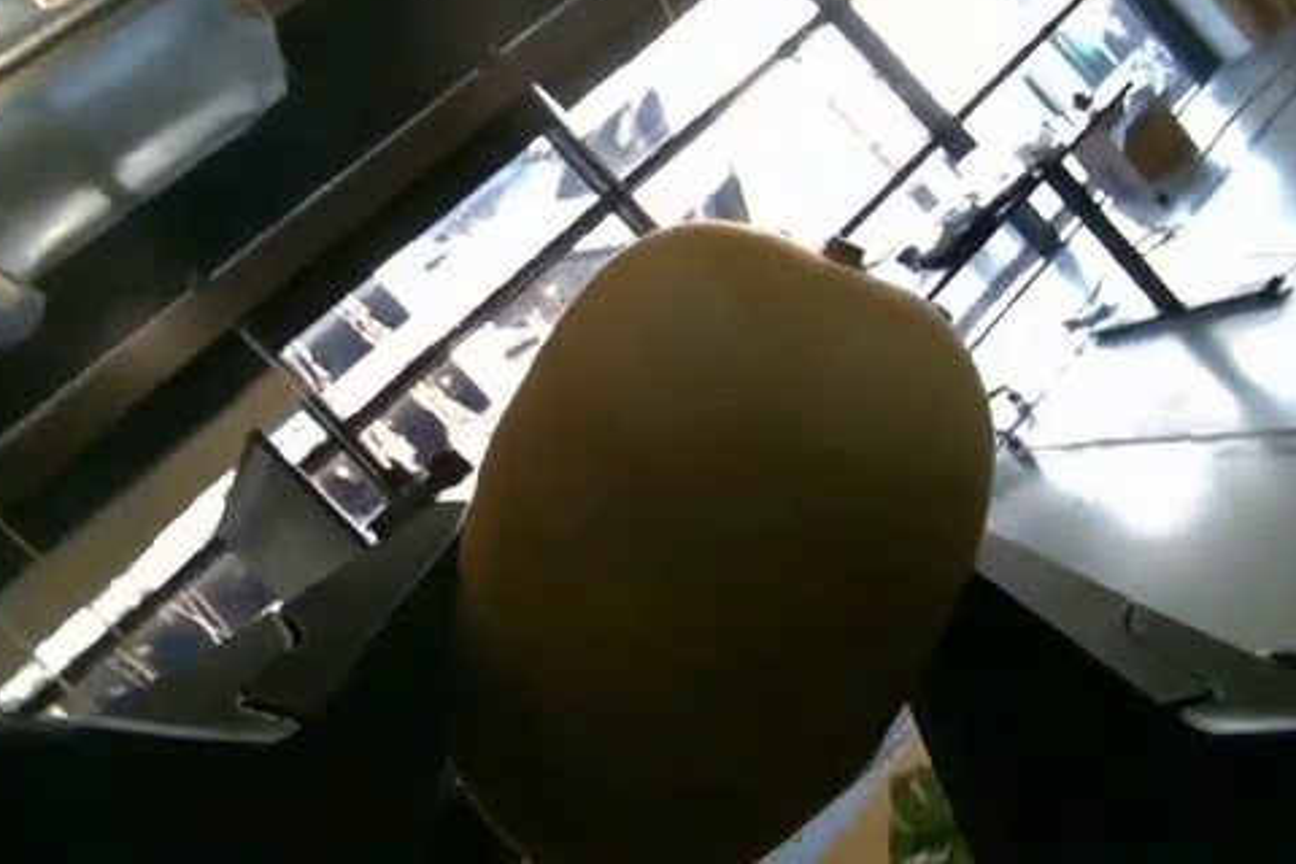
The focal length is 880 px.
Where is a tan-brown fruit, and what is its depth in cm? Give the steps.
Pixel: (727, 517)
Endpoints: (480, 474), (924, 664)
Apparent span = sqrt((924 - 480)^2 + (664 - 474)^2) = 483 px
Physical span: about 4.4 cm
Depth = focal length * physical span / apparent span = 880 * 4.4 / 483 = 8.0 cm
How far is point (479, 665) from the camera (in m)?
0.08
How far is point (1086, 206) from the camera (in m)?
2.98
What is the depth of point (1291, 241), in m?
2.80
